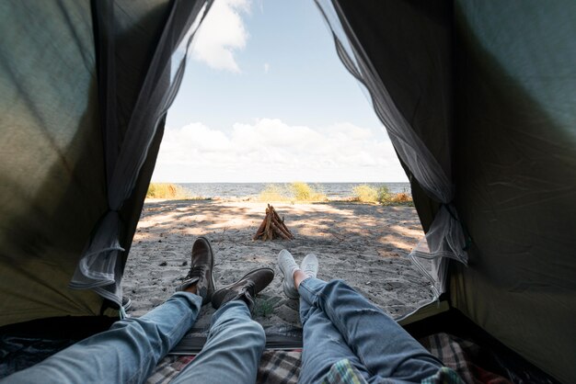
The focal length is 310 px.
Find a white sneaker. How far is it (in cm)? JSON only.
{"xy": [288, 273], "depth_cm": 136.4}
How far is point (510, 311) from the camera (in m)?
0.931
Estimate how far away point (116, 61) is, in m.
0.992
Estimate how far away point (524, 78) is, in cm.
83.6
